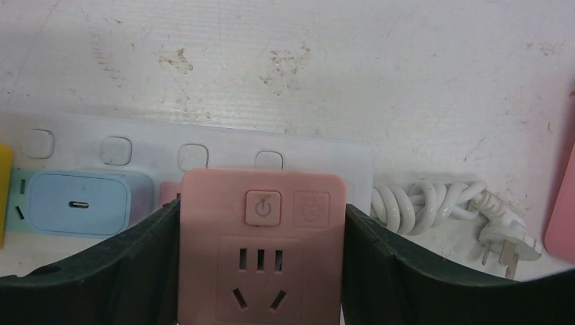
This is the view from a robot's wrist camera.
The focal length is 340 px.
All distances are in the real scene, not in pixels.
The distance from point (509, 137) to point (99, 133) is 26.3 centimetres.
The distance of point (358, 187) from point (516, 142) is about 13.5 centimetres.
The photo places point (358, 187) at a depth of 18.7 centimetres.
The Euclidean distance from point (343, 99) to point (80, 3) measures 17.8 centimetres.
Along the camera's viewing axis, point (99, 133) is 17.8 centimetres out.
